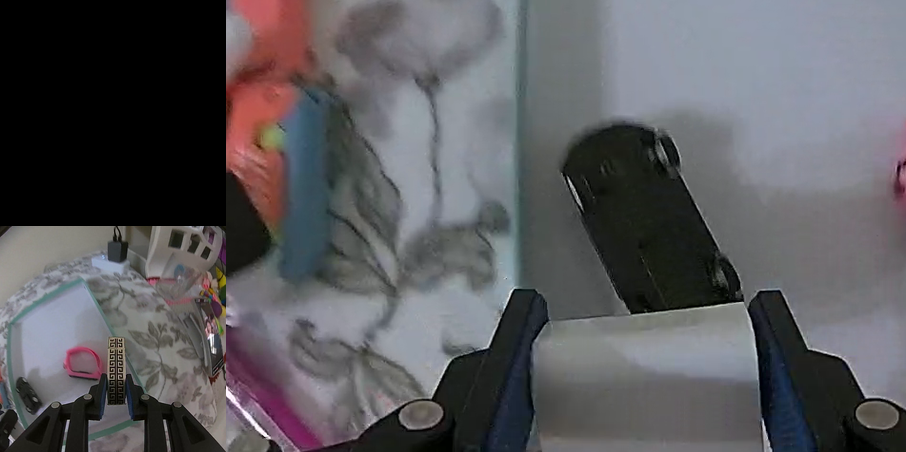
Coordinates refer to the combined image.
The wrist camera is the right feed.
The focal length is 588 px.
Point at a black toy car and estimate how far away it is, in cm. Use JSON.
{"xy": [644, 218], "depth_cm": 17.6}
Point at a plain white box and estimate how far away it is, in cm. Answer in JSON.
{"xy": [649, 416], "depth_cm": 10.0}
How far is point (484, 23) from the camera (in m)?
0.221
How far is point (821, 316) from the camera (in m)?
0.196
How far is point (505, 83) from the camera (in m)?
0.214
